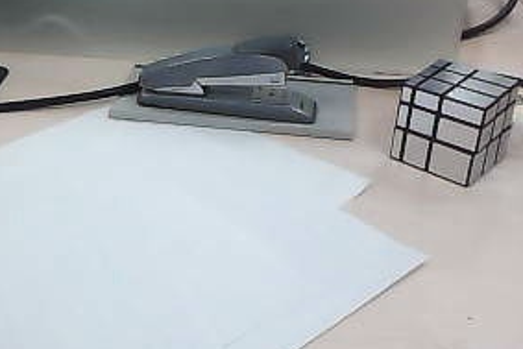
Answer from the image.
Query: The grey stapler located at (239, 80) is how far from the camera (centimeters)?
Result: Around 62 cm
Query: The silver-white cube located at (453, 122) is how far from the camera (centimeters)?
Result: Around 54 cm
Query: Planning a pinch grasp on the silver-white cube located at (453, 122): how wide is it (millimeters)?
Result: Around 75 mm
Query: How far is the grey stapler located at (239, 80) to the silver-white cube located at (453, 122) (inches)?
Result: Around 6 in
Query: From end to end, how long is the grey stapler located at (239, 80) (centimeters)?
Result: Around 11 cm
